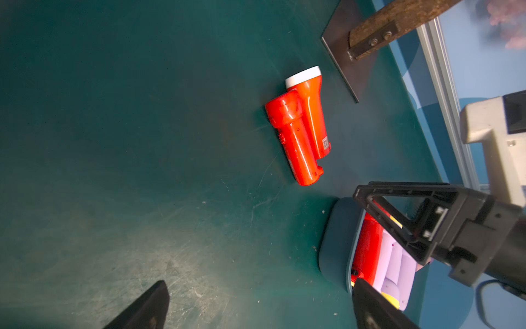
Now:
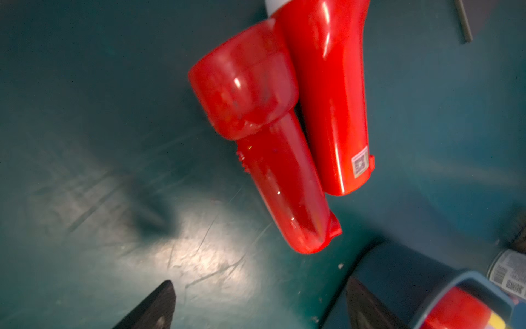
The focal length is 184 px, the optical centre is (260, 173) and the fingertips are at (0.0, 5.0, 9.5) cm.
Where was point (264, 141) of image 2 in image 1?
[293, 126]
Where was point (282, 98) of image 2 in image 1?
[298, 113]
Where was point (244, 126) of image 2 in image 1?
[286, 121]
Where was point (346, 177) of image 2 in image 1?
[320, 148]
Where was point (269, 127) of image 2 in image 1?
[295, 121]
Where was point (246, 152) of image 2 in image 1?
[285, 132]
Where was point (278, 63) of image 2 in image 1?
[297, 101]
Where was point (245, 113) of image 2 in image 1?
[287, 117]
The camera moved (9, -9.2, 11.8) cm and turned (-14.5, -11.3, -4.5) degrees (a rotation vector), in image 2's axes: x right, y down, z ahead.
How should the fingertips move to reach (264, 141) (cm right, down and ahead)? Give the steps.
Same point in image 1: (293, 126)
Lens distortion: small
Corrected for the turn = (293, 126) rotated by (14.5, 11.3, 4.5) degrees = (345, 72)
Parallax in x = 345 − 264 = 81 px
Pixels from centre = 345 − 260 = 85 px
Depth = (focal length × move right − pixels from centre × move ahead) / parallax = (184 × 9 − 85 × 11.8) / 81 = (1656 − 1003) / 81 = 653 / 81 = 8.1 cm
Right of the camera = (x − centre x) × depth / focal length = (264 − 260) × 8.1 / 184 = 0.2 cm
Down from the camera = (y − centre y) × depth / focal length = (141 − 173) × 8.1 / 184 = -1.4 cm
Offset = (right, down, depth) − fingertips = (0.2, -1.4, 8.1) − (0.0, 5.0, 9.5) = (0.2, -6.4, -1.4) cm
If I closed now, would that point be between the fingertips? no
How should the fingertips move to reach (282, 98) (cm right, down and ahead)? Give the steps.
Same point in image 1: (298, 113)
Lens distortion: small
Corrected for the turn = (298, 113) rotated by (14.5, 11.3, 4.5) degrees = (354, 54)
Parallax in x = 354 − 282 = 72 px
Pixels from centre = 354 − 260 = 94 px
Depth = (focal length × move right − pixels from centre × move ahead) / parallax = (184 × 9 − 94 × 11.8) / 72 = (1656 − 1109.2) / 72 = 546.8 / 72 = 7.6 cm
Right of the camera ≈ 0.9 cm
Down from the camera ≈ -2.9 cm
Offset = (right, down, depth) − fingertips = (0.9, -2.9, 7.6) − (0.0, 5.0, 9.5) = (0.9, -7.9, -1.9) cm
If I closed now, would that point be between the fingertips? no
